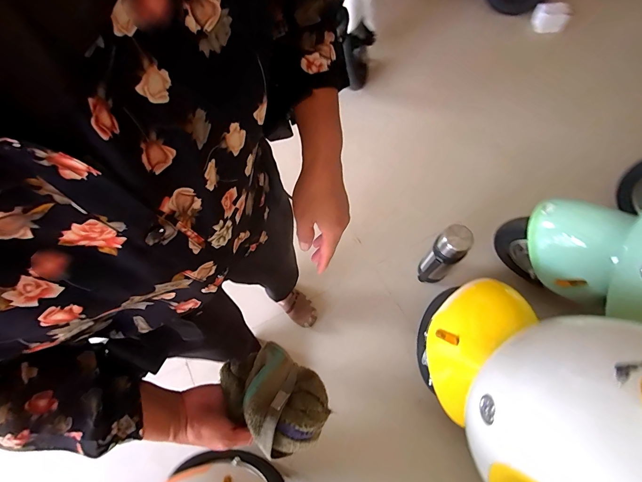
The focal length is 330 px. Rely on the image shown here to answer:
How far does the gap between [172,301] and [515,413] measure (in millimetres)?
651

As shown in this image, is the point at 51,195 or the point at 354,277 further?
the point at 354,277

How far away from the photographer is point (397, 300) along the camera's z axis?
1.292 meters

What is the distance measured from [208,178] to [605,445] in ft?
2.233

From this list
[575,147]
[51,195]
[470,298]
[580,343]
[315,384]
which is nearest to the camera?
[51,195]

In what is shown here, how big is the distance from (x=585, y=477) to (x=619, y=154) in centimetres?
139.5

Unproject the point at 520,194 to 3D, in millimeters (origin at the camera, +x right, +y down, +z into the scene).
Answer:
(884, -206, 1461)

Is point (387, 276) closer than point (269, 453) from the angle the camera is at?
No

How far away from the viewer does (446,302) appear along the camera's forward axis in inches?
39.99

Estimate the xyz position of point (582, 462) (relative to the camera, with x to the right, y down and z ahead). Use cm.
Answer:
(39.4, 33.3, 49.6)

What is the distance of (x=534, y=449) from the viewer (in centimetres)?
55.2

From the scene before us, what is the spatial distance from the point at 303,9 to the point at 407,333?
1126mm

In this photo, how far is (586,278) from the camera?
37.26 inches

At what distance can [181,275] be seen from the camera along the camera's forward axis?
25.3 centimetres

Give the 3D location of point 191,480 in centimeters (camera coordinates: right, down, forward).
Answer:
(-31.4, 58.1, 80.1)

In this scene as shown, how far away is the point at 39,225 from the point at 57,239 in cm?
1.3

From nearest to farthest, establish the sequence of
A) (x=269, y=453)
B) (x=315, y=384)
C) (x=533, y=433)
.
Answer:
(x=269, y=453) → (x=315, y=384) → (x=533, y=433)

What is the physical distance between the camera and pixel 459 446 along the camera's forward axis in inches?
39.38

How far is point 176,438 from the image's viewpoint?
1.266ft

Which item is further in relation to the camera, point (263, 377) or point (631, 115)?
point (631, 115)

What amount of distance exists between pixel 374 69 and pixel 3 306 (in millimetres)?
1966

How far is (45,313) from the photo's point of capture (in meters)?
0.211

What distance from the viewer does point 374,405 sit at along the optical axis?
1090mm
